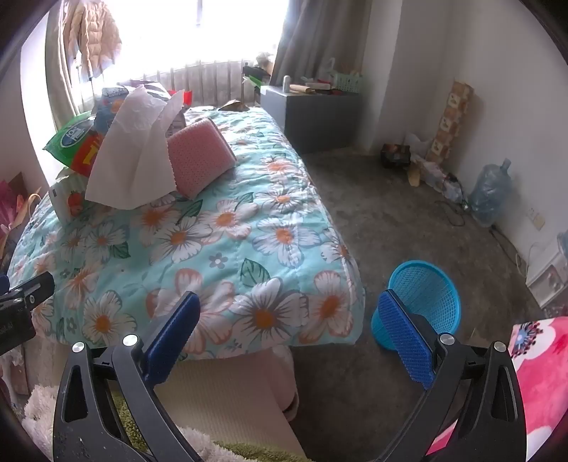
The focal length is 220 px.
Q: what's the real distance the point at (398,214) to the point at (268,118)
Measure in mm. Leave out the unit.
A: 841
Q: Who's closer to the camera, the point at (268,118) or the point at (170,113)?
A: point at (170,113)
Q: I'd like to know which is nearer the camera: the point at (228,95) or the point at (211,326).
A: point at (211,326)
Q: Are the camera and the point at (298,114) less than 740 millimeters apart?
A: no
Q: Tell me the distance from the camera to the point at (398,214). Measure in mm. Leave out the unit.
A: 1029
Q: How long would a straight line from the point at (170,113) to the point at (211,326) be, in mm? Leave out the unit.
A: 262
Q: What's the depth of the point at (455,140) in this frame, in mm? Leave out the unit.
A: 1181
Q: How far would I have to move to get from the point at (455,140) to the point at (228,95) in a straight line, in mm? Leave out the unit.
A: 2228
